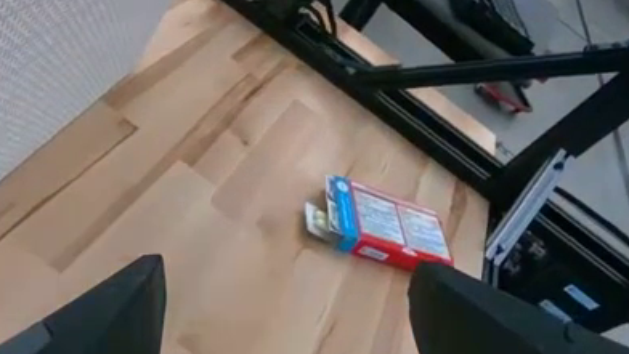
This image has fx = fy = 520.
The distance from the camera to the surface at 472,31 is 92.3 cm.
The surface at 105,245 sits 36.9 cm from the camera.
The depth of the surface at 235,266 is 43.0 cm.
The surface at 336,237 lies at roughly 49.5 cm from the camera.
